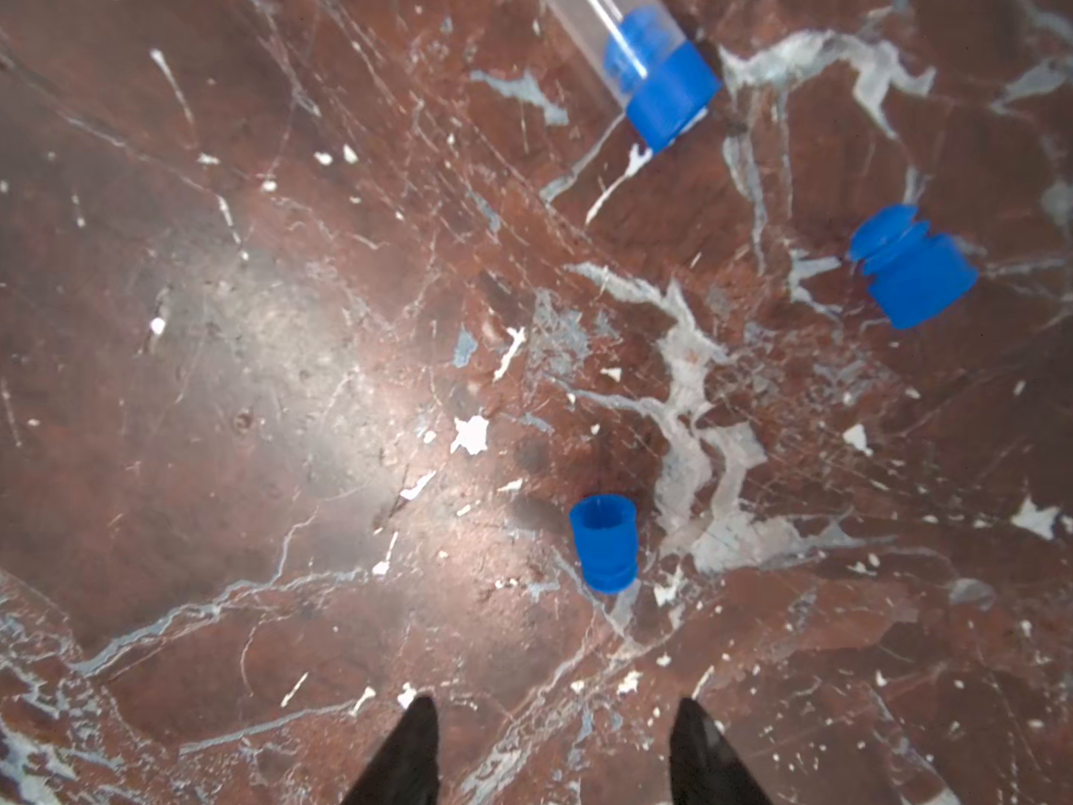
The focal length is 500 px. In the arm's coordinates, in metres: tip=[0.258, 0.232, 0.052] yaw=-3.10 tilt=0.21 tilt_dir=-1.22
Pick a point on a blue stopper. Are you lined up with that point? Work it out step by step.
Blue stopper: at (603, 515)
Where the gripper would land: (564, 586)
Offset right in the picture ~ 0.009 m
Offset up in the picture ~ 0.025 m
Picture right, in the arm's axes = (cos(yaw), sin(yaw)) = (cos(-3.10), sin(-3.10)) = (-0.999, -0.042)
Picture up, in the arm's axes = (-sin(yaw), cos(yaw)) = (0.042, -0.999)
Move = offset right * picture right + offset up * picture up = 0.009 * (-0.999, -0.042) + 0.025 * (0.042, -0.999) = (-0.008, -0.025) m
Target = tip + move = (0.258, 0.232) + (-0.008, -0.025) = (0.250, 0.207) m
Length of the move = sqrt((-0.008)**2 + (-0.025)**2) = 0.026 m
Lined up (within 0.02 m)? 0.026 >= 0.02, so no
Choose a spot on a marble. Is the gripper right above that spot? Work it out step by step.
Marble: at (259, 235)
Where the gripper would land: (564, 586)
Offset right in the picture ~ -0.074 m
Offset up in the picture ~ 0.085 m
Picture right, in the arm's axes = (cos(yaw), sin(yaw)) = (cos(-3.10), sin(-3.10)) = (-0.999, -0.042)
Picture up, in the arm's axes = (-sin(yaw), cos(yaw)) = (0.042, -0.999)
Move = offset right * picture right + offset up * picture up = -0.074 * (-0.999, -0.042) + 0.085 * (0.042, -0.999) = (0.077, -0.082) m
Target = tip + move = (0.258, 0.232) + (0.077, -0.082) = (0.335, 0.150) m
Length of the move = sqrt(0.077**2 + (-0.082)**2) = 0.112 m
Lined up (within 0.02 m)? 0.112 >= 0.02, so no
